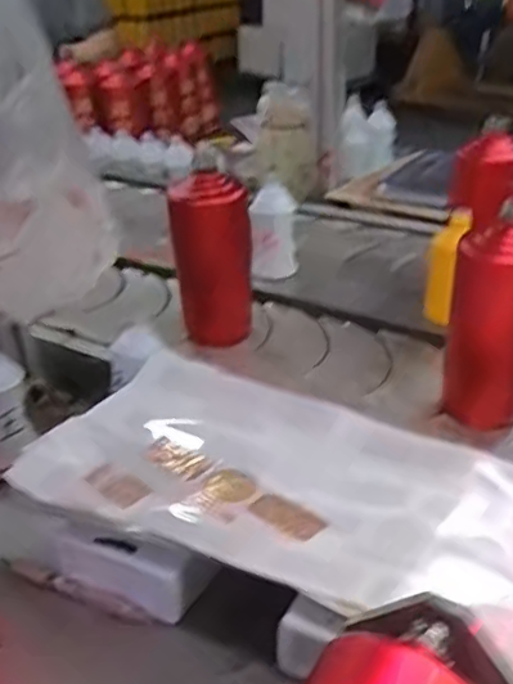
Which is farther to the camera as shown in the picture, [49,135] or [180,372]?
[180,372]

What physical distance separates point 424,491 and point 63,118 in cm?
38.6

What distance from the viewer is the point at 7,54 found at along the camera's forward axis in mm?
559

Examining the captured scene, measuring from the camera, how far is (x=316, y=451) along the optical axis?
566 millimetres

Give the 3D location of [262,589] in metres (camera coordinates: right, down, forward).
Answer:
(0.005, 0.206, 0.570)

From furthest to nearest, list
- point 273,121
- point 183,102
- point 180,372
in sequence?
point 183,102 > point 273,121 > point 180,372

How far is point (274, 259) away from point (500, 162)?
0.279 m

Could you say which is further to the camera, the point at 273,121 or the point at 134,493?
the point at 273,121

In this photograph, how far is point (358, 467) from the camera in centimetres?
54.9

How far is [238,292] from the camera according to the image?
2.577 feet

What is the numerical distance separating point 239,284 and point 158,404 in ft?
0.668

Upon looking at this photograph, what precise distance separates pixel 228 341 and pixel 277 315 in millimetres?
77

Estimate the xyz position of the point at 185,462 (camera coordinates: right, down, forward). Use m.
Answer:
(-0.056, 0.098, 0.566)

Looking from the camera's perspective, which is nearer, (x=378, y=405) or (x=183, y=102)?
(x=378, y=405)

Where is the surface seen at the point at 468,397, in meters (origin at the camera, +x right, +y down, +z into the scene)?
(0.193, 0.053, 0.645)

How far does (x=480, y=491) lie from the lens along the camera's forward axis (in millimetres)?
522

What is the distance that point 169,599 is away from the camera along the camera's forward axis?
18.95 inches

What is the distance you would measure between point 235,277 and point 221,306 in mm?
35

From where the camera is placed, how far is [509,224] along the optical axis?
0.597m

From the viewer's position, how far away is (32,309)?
2.057ft

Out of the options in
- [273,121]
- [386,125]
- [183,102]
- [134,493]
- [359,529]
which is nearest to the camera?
[359,529]

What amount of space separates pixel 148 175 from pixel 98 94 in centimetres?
29.2

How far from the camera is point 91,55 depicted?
60.05 inches
